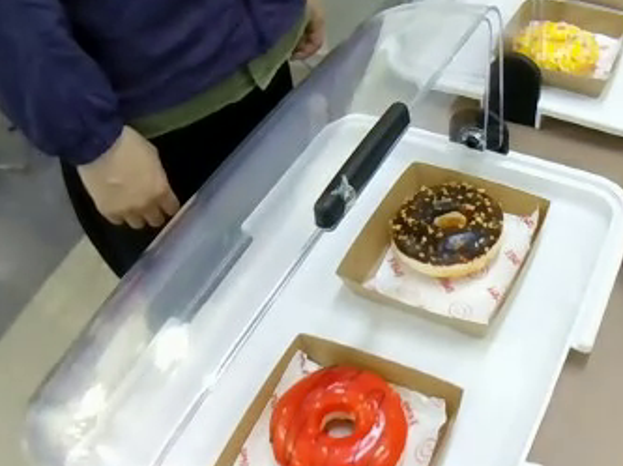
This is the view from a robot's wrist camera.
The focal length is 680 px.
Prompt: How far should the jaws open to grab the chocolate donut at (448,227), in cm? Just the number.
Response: 8.9

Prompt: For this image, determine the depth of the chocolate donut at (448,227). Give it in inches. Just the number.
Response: 21.4

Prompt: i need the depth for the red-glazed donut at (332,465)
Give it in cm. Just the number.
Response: 41.8

